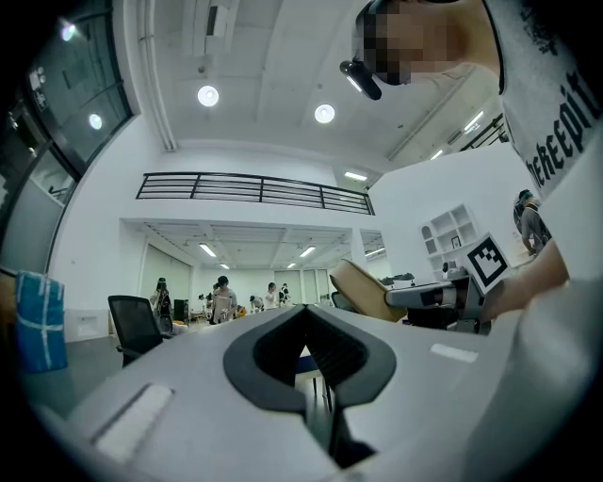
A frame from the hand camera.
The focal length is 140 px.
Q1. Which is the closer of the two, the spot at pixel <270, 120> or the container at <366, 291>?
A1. The container at <366, 291>

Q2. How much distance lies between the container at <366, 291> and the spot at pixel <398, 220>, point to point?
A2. 11.4 ft

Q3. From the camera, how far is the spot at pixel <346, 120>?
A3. 11.9 ft

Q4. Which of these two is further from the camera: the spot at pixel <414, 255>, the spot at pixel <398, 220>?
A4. The spot at pixel <398, 220>

